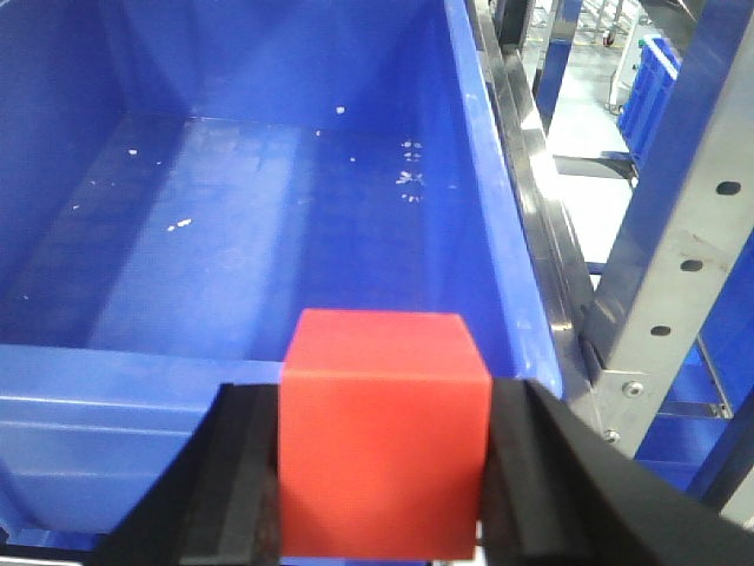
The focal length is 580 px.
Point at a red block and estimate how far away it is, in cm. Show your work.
Position in the image: (385, 389)
Edges: (280, 432), (486, 439)
Size in the image = √((486 − 280)² + (439 − 432)²) = 206 px
Real size ≈ 3.4 cm
Distance from the camera = focal length × real size ÷ size in the image = 580 × 3.4 ÷ 206 = 9.6 cm
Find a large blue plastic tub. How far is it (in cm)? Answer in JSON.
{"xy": [224, 165], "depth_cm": 56.4}
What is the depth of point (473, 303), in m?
0.30
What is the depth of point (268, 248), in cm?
48.4
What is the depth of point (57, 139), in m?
0.48
